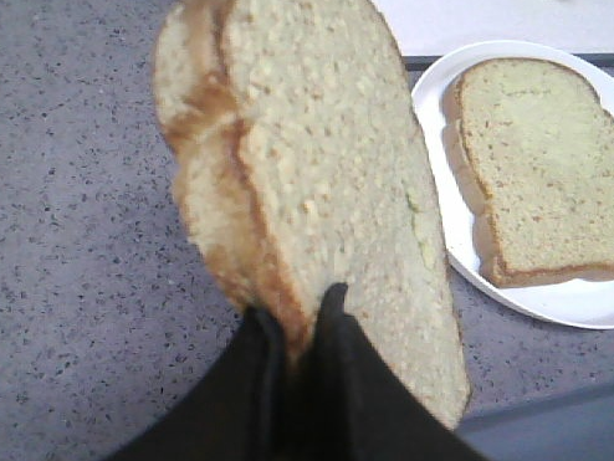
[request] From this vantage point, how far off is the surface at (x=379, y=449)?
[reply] The surface at (x=379, y=449) sits 7.3 centimetres from the camera.
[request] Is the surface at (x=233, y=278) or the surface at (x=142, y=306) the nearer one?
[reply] Of the surface at (x=142, y=306) and the surface at (x=233, y=278), the one nearer the lens is the surface at (x=233, y=278).
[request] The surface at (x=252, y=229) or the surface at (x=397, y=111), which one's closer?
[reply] Of the surface at (x=397, y=111) and the surface at (x=252, y=229), the camera is closer to the surface at (x=252, y=229).
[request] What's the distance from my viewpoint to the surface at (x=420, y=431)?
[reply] The surface at (x=420, y=431) lies at roughly 7.9 centimetres from the camera.
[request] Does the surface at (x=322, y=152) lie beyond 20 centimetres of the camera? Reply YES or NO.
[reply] NO
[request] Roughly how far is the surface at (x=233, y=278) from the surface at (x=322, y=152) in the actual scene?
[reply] The straight-line distance between the surface at (x=233, y=278) and the surface at (x=322, y=152) is 3.5 centimetres.
